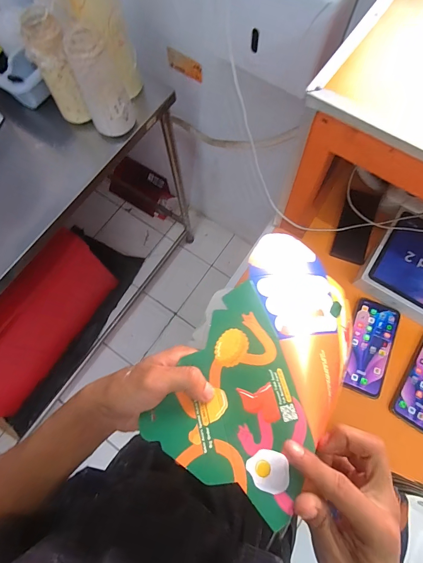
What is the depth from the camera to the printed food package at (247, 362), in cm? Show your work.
Opposite edges: (332, 279), (199, 482)
Actual size across the line of sight ≈ 22.0 cm
Size in pixels = √((332 − 199)² + (482 − 279)²) = 243 px
Focal length ≈ 310 px
Distance from the camera = focal length × actual size ÷ size in pixels = 310 × 22.0 ÷ 243 = 28.1 cm
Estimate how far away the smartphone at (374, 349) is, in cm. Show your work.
Opposite edges: (380, 304), (358, 392)
Actual size across the line of sight ≈ 16.4 cm
Size in pixels = √((380 − 358)² + (392 − 304)²) = 91 px
Distance from the camera = focal length × actual size ÷ size in pixels = 310 × 16.4 ÷ 91 = 55.9 cm
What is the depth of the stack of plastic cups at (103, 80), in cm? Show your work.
Opposite edges: (74, 24), (122, 136)
Actual size across the line of sight ≈ 25.3 cm
Size in pixels = √((122 − 74)² + (136 − 24)²) = 122 px
Distance from the camera = focal length × actual size ÷ size in pixels = 310 × 25.3 ÷ 122 = 64.3 cm
